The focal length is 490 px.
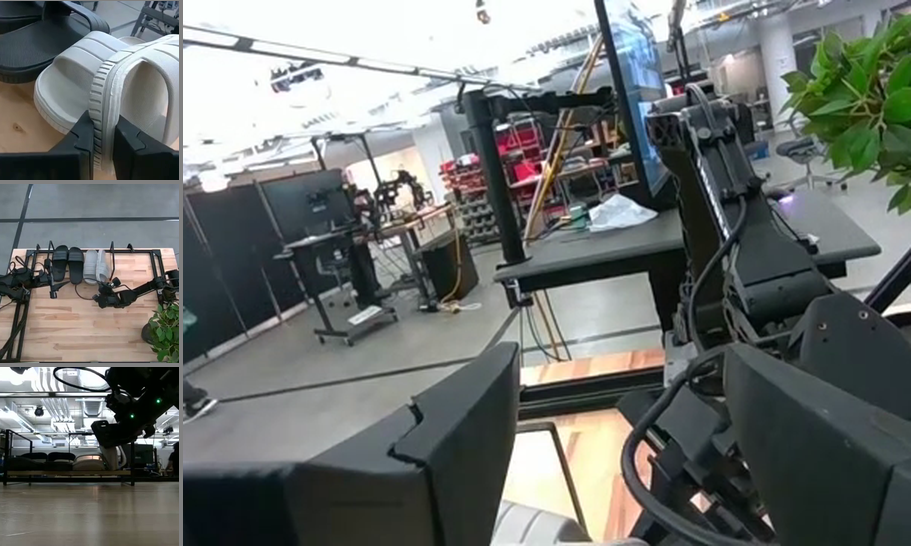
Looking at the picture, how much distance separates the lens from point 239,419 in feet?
11.350

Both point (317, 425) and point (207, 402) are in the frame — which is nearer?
point (317, 425)

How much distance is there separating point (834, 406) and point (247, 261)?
5.700 metres

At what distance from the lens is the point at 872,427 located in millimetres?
64

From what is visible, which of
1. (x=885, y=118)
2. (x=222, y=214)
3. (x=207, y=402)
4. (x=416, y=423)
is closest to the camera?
(x=416, y=423)

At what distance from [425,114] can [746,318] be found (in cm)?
522.3

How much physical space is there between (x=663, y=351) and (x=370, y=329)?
422.1 centimetres

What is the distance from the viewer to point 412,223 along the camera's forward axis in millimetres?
4827

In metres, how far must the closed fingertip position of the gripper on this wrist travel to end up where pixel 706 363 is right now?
0.229

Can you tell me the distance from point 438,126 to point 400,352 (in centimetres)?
247.2

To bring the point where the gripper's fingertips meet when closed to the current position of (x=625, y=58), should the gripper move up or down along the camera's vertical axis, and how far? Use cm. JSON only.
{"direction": "up", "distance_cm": 45.0}

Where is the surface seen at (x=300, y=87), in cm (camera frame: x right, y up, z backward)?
(-233.5, 176.7, -481.3)

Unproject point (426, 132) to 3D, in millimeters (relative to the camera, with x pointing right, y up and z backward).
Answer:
(-1227, 1438, -5133)

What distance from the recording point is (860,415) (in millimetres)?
67

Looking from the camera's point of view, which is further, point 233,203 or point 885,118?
point 233,203

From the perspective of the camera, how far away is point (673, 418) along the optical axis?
30.6 cm

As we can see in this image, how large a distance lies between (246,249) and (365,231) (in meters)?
1.307

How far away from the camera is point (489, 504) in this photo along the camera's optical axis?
0.083 meters

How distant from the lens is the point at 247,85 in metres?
4.703

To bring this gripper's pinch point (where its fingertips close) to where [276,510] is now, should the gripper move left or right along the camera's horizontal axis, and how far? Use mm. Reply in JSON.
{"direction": "left", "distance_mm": 37}

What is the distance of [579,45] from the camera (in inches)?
182.35

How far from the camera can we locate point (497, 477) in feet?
0.289

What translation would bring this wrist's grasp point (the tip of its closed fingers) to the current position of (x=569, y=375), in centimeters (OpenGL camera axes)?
(2.2, -15.6, -73.7)

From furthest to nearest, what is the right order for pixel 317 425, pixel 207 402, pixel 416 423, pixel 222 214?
pixel 222 214 → pixel 207 402 → pixel 317 425 → pixel 416 423

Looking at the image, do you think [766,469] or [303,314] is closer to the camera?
[766,469]

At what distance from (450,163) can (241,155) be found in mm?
1912

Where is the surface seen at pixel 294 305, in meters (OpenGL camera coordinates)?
(-2.548, -0.331, -5.122)
